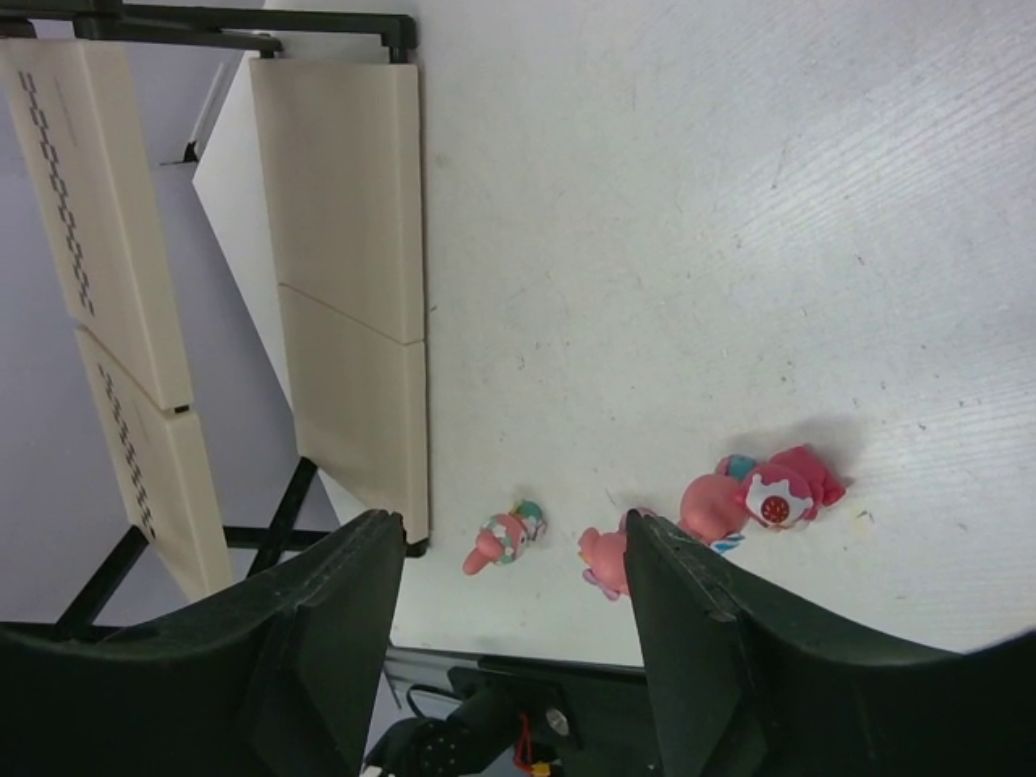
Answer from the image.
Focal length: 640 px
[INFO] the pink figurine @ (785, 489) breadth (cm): 3.5
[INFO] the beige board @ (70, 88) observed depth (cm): 37.7
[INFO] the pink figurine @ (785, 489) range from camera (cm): 32.0
